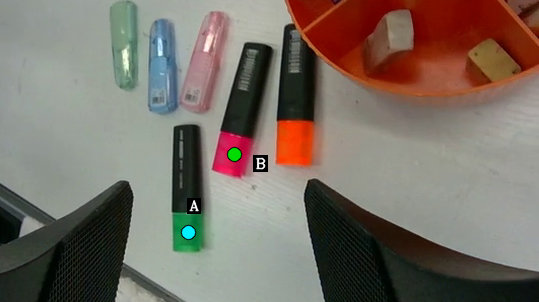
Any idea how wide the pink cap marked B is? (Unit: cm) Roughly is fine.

Approximately 3 centimetres

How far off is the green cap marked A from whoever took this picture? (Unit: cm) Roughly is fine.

Approximately 32 centimetres

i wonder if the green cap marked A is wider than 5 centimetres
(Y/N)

N

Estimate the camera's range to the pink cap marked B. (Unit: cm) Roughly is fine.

Approximately 31 centimetres

